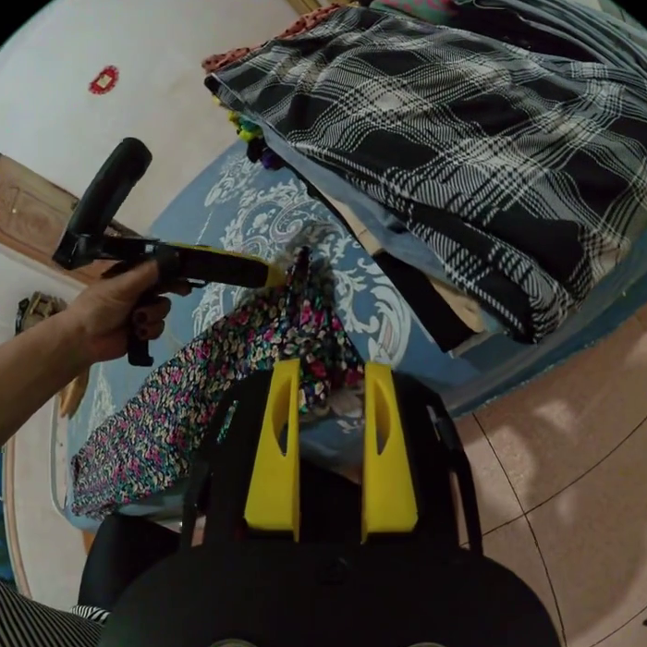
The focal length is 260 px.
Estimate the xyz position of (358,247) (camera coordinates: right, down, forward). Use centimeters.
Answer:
(7.0, -16.0, 53.5)

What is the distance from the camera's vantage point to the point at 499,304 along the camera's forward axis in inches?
8.50

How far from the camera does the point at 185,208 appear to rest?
127.3 cm

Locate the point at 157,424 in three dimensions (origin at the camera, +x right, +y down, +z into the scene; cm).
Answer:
(-51.4, 28.5, 66.0)

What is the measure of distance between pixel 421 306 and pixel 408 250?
0.292 ft

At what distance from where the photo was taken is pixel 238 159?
117.5 centimetres

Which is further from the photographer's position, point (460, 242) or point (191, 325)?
point (191, 325)

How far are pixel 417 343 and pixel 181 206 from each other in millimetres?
1522

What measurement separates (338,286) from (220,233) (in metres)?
0.610

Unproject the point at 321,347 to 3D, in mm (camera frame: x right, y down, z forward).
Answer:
(-4, 41, 447)

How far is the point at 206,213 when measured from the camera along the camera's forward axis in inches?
41.86

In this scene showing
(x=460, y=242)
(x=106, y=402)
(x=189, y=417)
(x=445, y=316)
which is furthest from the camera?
(x=106, y=402)

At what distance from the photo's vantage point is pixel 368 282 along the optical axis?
0.485 m

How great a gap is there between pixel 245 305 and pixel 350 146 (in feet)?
1.372

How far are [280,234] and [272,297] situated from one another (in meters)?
0.225

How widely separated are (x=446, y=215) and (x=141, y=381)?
1050 mm

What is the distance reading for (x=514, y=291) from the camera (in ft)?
0.675

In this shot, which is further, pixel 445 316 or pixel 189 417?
pixel 189 417

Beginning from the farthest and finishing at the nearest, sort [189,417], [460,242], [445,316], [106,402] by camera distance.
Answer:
[106,402]
[189,417]
[445,316]
[460,242]

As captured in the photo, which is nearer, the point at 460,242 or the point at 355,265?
the point at 460,242

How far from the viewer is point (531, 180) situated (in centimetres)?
24.7

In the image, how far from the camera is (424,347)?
39.4 cm

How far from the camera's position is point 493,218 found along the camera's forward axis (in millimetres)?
229
